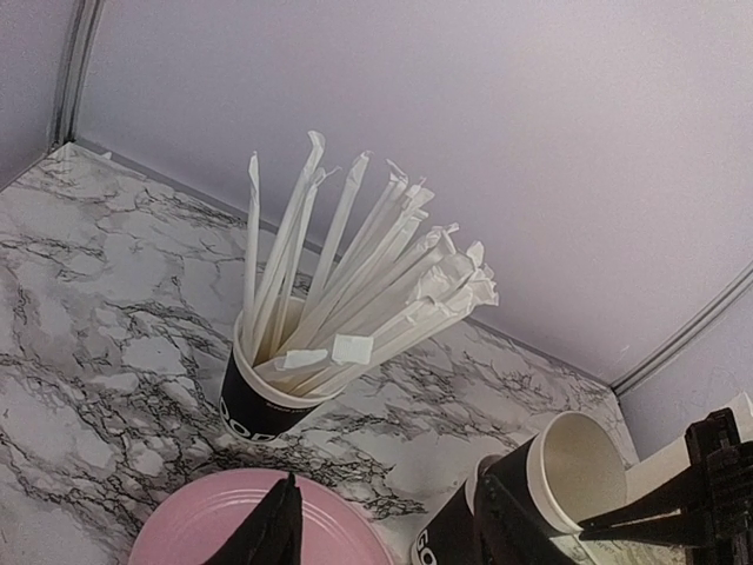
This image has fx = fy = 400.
How far ahead of the fingertips, in the direction they point, is the cup seen at (566, 476) in centimetres? Round it. Reply in plain English.
11 cm in the pointing direction.
How far ahead of the fingertips, in the direction they point, is the pink plate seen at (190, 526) in centimetres? Round it. Reply in plain English.
7 cm in the pointing direction.
What planar nudge makes the fingers point straight at the pink plate in centimetres? Round it. Reply in plain English.
14 cm to the left and 16 cm down, roughly.
